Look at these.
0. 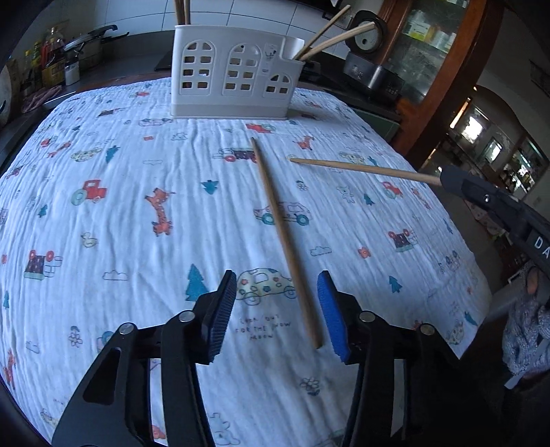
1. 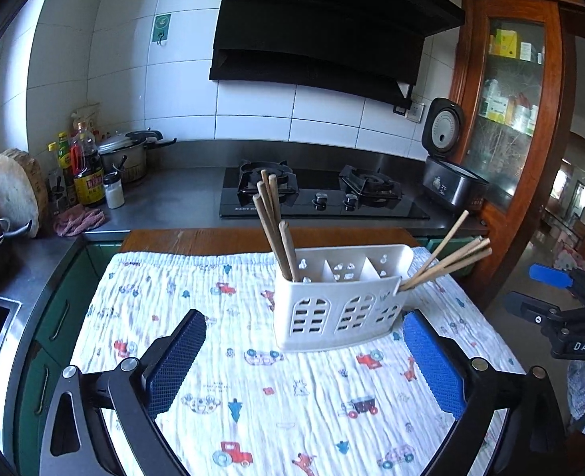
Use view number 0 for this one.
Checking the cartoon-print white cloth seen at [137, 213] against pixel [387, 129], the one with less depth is the cartoon-print white cloth seen at [137, 213].
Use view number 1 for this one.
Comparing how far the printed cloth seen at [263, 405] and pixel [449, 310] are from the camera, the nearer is the printed cloth seen at [263, 405].
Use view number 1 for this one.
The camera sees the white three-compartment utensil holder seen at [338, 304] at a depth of 28.1 centimeters.
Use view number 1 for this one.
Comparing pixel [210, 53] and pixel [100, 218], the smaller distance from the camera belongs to pixel [100, 218].
